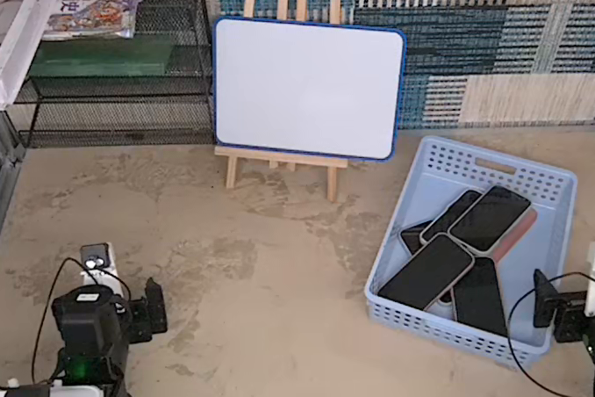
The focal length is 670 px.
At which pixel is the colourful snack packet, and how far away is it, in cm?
(104, 7), 85.8 cm
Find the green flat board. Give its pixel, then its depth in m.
(140, 55), 1.086 m
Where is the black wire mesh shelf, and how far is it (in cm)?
(152, 88), 117.0 cm
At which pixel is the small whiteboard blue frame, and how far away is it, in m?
(330, 73), 1.392 m
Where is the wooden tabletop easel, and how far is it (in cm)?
(332, 166), 109.0 cm
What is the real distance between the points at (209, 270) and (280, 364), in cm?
19.9
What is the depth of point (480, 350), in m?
0.930
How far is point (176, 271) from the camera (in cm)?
105.0
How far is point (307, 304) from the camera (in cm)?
100.5
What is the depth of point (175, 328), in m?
0.985
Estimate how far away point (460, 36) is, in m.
1.121
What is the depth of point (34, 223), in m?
1.116
